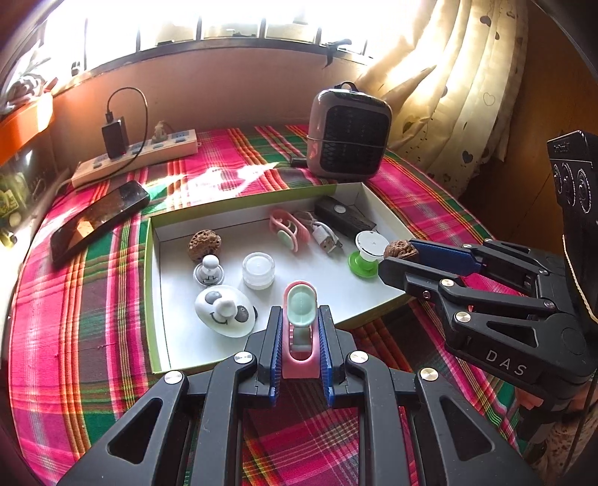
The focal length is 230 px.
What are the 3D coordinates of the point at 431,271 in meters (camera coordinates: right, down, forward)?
(0.073, 0.010, 0.111)

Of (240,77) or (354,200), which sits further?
(240,77)

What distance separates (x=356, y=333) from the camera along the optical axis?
0.174m

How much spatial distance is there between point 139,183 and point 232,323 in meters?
0.277

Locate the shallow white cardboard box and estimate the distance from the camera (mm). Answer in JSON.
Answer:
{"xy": [381, 209], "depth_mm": 244}

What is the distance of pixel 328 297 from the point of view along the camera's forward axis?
7.59 inches

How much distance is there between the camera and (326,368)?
75 millimetres

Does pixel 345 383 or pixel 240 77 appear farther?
pixel 240 77

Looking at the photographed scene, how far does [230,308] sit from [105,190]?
0.319 m

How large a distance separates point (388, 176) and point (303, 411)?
1.255 ft

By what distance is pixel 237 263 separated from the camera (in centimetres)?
20.2

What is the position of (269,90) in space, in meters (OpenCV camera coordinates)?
(-0.069, -0.380, 0.433)

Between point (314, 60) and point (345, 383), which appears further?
point (314, 60)

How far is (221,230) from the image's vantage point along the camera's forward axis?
0.225m

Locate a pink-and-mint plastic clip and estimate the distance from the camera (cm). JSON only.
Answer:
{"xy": [299, 321], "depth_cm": 10.4}

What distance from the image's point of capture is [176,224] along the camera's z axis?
199 millimetres

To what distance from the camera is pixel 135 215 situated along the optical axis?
0.744ft

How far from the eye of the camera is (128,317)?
0.490ft

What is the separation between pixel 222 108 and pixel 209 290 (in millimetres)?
459
